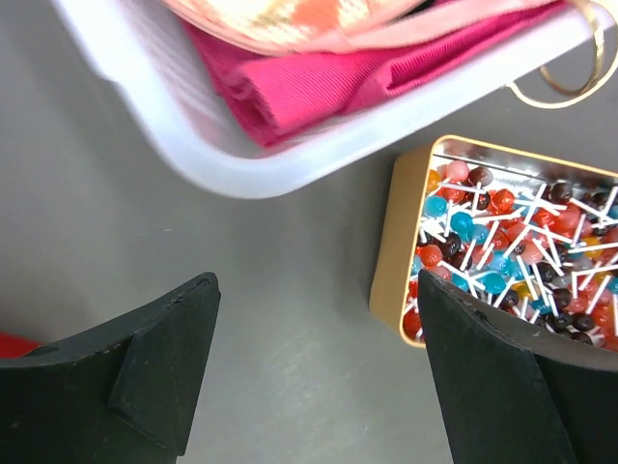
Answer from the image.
camera-to-point (306, 111) distance: 170 millimetres
range to the candies seen at (502, 243): 246 millimetres
camera depth of point (243, 156): 141 millimetres
